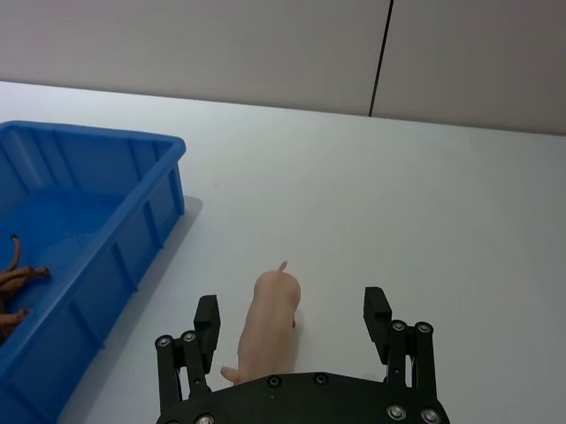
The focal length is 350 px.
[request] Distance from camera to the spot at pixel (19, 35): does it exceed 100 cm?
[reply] nope
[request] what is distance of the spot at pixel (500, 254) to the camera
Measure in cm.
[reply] 31.0 cm
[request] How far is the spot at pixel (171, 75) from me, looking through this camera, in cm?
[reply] 53.5 cm
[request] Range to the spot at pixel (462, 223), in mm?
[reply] 341 mm
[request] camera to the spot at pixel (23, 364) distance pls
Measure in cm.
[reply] 15.9 cm
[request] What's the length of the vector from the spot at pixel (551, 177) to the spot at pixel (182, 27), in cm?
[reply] 51.1 cm
